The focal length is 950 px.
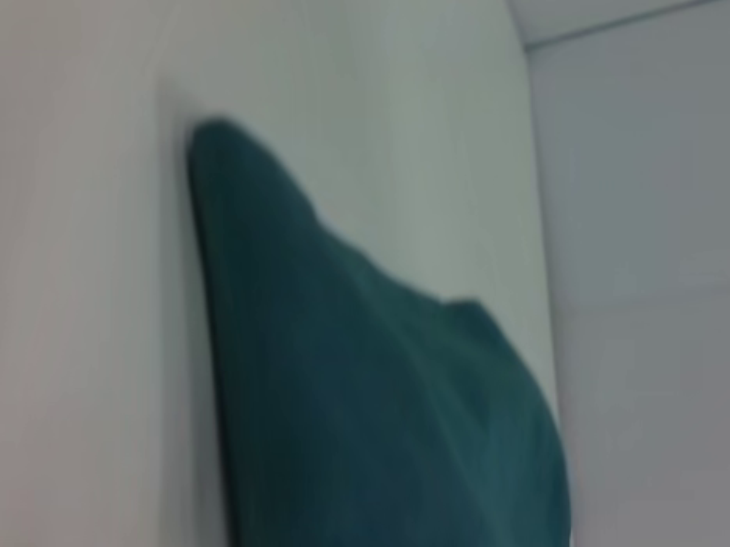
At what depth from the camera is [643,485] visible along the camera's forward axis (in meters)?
0.880

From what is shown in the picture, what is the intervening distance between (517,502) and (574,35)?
88.0cm

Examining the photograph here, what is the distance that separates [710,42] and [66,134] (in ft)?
3.285

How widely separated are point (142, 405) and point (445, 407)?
0.128 m

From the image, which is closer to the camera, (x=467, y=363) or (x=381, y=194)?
(x=467, y=363)

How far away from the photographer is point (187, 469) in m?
0.279

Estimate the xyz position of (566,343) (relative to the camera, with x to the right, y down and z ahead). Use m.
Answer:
(0.209, 0.073, 0.982)

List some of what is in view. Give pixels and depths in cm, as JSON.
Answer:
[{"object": "shirt", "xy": [381, 454], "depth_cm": 28.9}]

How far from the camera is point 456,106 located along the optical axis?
29.31 inches

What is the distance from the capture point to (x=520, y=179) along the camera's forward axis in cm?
97.0

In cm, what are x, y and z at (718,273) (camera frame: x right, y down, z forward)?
(35.4, 0.0, 95.8)

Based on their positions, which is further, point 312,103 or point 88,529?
point 312,103

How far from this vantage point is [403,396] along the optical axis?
1.011ft

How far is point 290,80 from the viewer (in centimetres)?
42.1

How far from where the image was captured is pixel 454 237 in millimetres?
658

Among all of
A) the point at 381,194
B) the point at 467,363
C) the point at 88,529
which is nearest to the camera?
the point at 88,529

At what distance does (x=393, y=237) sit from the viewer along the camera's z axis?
521 millimetres

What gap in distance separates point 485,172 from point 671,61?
0.426 metres
